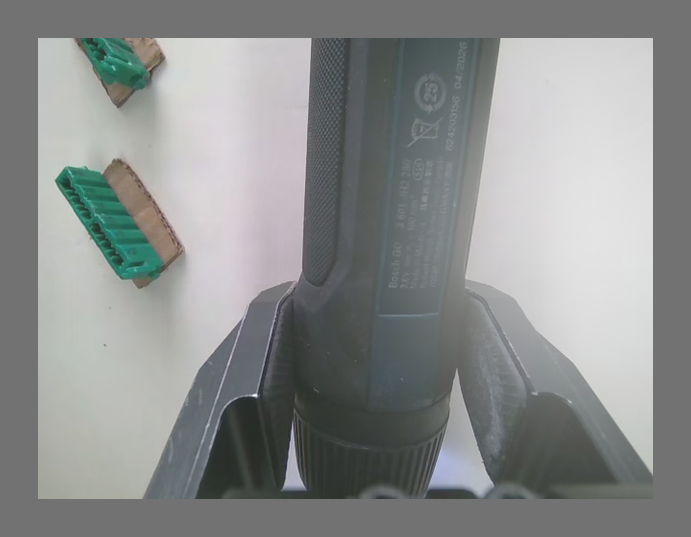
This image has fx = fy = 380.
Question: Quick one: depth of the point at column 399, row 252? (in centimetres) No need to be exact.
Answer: 7

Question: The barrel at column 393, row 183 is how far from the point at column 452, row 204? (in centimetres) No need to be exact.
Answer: 1

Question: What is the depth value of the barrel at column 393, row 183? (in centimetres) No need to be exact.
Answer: 6

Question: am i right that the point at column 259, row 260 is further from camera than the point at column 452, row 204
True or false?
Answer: true

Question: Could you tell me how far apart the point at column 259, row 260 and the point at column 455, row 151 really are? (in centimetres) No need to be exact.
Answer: 8

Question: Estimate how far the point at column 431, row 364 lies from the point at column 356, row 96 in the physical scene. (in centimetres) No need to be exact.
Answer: 5

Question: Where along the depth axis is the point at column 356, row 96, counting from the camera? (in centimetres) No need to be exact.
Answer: 6

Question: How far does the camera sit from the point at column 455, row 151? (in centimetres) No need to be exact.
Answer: 6

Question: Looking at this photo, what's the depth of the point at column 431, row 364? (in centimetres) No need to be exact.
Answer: 7

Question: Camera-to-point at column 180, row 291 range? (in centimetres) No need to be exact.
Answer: 13

